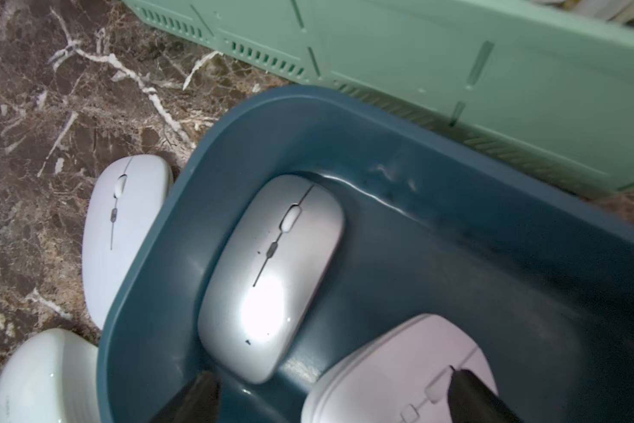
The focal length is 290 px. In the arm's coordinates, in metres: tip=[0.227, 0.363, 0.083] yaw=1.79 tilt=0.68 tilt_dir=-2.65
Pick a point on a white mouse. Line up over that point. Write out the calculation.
White mouse: at (133, 185)
Spot straight below the gripper: (352, 353)
Gap right in the image ≈ -0.138 m
Gap up in the image ≈ 0.087 m
Image right, in the arm's axes = (cos(yaw), sin(yaw)) = (cos(1.79), sin(1.79)) = (-0.217, 0.976)
Image up, in the arm's axes = (-sin(yaw), cos(yaw)) = (-0.976, -0.217)
Move = gap right × image right + gap up × image up = -0.138 × (-0.217, 0.976) + 0.087 × (-0.976, -0.217) = (-0.055, -0.154) m
Target = tip + move = (0.227, 0.363) + (-0.055, -0.154) = (0.172, 0.209) m
Length of the move = √((-0.055)² + (-0.154)²) = 0.164 m
Lined up to begin with (within 0.02 m)? 0.164 ≥ 0.02, so no
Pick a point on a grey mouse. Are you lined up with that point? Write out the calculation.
Grey mouse: at (282, 243)
Spot straight below the gripper: (352, 353)
Gap right in the image ≈ -0.036 m
Gap up in the image ≈ 0.051 m
Image right, in the arm's axes = (cos(yaw), sin(yaw)) = (cos(1.79), sin(1.79)) = (-0.217, 0.976)
Image up, in the arm's axes = (-sin(yaw), cos(yaw)) = (-0.976, -0.217)
Move = gap right × image right + gap up × image up = -0.036 × (-0.217, 0.976) + 0.051 × (-0.976, -0.217) = (-0.042, -0.046) m
Target = tip + move = (0.227, 0.363) + (-0.042, -0.046) = (0.185, 0.317) m
Length of the move = √((-0.042)² + (-0.046)²) = 0.062 m
Lined up (within 0.02 m)? 0.062 ≥ 0.02, so no
